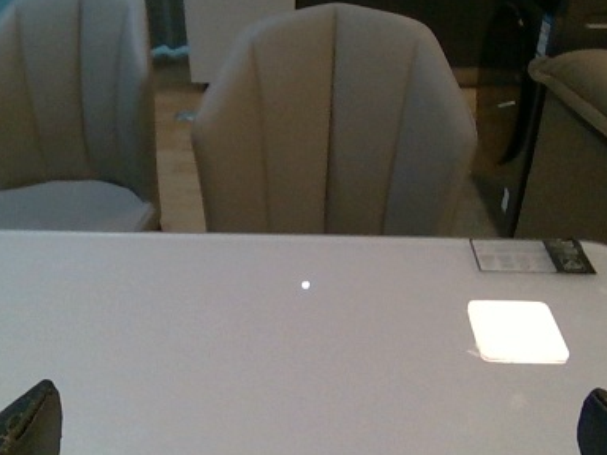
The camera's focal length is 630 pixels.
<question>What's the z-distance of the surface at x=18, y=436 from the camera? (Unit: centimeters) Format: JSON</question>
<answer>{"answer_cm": 8.0}</answer>
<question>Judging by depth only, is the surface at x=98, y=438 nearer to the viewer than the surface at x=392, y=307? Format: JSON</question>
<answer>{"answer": true}</answer>
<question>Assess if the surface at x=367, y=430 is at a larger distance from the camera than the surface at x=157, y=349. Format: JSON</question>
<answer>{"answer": false}</answer>
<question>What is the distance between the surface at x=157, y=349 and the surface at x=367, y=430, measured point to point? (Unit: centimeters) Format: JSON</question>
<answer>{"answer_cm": 23.0}</answer>
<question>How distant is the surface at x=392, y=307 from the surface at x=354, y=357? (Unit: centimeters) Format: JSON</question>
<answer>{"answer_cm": 9.8}</answer>
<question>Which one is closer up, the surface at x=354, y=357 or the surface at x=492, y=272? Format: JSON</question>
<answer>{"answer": "surface at x=354, y=357"}</answer>
